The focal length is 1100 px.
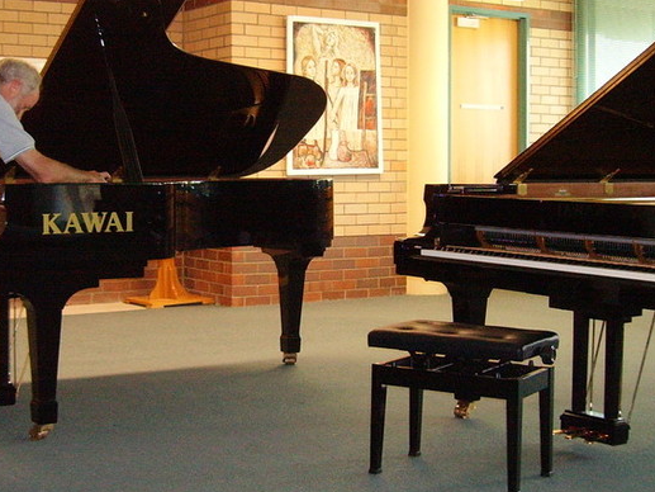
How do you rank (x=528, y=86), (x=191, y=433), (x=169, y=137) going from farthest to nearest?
(x=528, y=86) > (x=169, y=137) > (x=191, y=433)

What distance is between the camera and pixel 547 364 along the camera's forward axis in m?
4.32

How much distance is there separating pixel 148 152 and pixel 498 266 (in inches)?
85.1

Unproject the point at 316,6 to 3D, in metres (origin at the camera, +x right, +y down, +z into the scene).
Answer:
(-0.09, -1.99, 9.11)

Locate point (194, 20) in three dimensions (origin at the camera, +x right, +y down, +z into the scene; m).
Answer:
(-1.12, -1.89, 9.14)

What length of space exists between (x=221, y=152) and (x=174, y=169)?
27cm

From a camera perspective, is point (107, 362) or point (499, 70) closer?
point (107, 362)

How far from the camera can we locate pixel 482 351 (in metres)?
3.97

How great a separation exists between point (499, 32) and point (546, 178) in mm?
5974

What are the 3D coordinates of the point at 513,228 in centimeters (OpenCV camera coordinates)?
(77, -7, 466)

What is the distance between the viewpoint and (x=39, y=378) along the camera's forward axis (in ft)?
15.1

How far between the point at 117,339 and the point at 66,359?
73 cm

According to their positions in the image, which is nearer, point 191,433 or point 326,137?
point 191,433

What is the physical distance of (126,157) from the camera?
4870 millimetres

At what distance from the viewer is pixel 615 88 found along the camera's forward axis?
4.41 meters

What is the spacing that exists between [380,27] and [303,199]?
398 centimetres

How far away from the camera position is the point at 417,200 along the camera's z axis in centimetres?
968

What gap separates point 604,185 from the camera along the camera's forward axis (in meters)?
4.93

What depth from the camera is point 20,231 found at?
4.44m

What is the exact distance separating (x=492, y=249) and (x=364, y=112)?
4879mm

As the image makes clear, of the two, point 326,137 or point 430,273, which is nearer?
point 430,273

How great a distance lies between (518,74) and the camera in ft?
35.5

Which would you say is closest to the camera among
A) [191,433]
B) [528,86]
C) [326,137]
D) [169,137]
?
[191,433]
